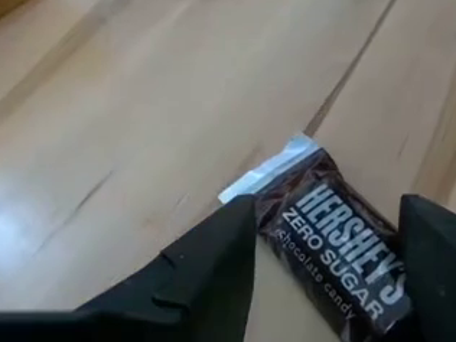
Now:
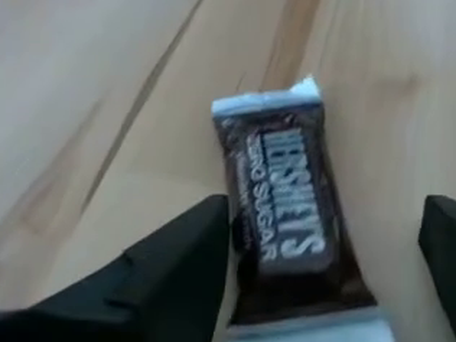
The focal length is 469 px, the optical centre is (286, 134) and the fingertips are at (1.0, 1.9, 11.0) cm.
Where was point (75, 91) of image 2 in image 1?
[232, 134]
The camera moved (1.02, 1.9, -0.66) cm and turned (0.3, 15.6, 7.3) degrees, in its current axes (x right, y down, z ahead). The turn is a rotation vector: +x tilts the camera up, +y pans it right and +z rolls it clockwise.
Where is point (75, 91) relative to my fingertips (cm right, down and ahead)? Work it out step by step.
Same point in image 1: (232, 134)
Lens distortion: small
With the camera's turn undone = (232, 134) rotated by (-0.3, -15.6, -7.3) degrees = (96, 152)
Shift in y = 152 − 91 = 61 px
Pixels from centre = 152 − 134 = 18 px
Depth = (focal length × move down − pixels from centre × move ahead) ÷ shift = (469 × 1.9 − 18 × (-0.66)) ÷ 61 = (891.1 − (-11.88)) ÷ 61 = 902.98 ÷ 61 = 14.8 cm
Right of the camera = (x − centre x) × depth ÷ focal length = (75 − 286) × 14.8 ÷ 469 = -6.7 cm
Down from the camera = (y − centre y) × depth ÷ focal length = (91 − 134) × 14.8 ÷ 469 = -1.4 cm
Offset = (right, down, depth) − fingertips = (-6.7, -1.4, 14.8) − (1.0, 1.9, 11.0) = (-7.7, -3.3, 3.8) cm
Between the fingers? no
